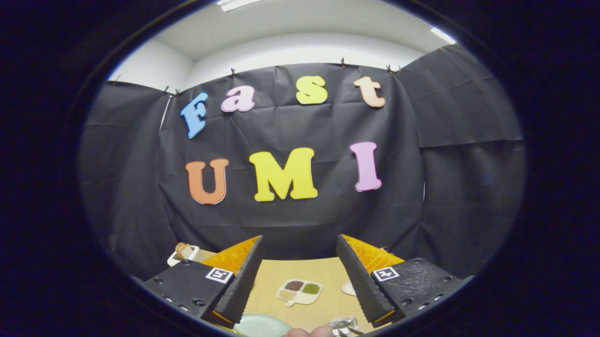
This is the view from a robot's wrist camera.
Query: Is the light wooden table nearer to the camera than point (191, 150), or the other way round? Write "null" for anything that's not in the picture.
Result: The light wooden table sits closer.
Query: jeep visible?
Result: no
